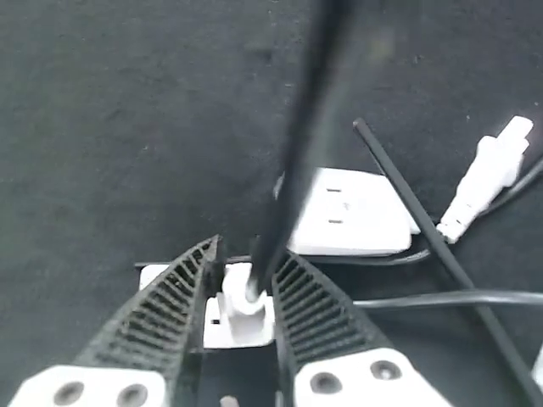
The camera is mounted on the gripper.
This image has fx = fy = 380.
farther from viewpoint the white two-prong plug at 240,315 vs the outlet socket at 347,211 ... outlet socket
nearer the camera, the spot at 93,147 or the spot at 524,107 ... spot at 524,107
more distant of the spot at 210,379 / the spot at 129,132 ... spot at 129,132
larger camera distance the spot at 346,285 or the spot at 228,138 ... spot at 228,138
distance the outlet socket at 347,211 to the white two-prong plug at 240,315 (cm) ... 6
